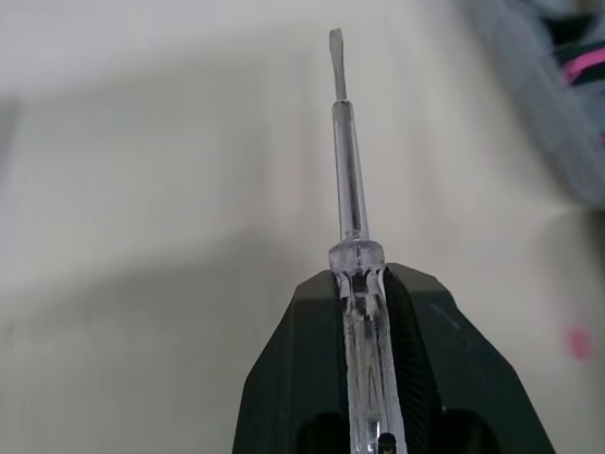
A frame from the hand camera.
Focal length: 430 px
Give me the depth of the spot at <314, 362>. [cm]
6.5 centimetres.

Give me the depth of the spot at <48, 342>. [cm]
11.0 centimetres.

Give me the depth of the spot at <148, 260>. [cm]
11.9 centimetres.

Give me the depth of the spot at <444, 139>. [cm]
14.1 centimetres.

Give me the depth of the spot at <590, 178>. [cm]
12.4 centimetres.

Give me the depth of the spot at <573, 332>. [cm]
11.5 centimetres.

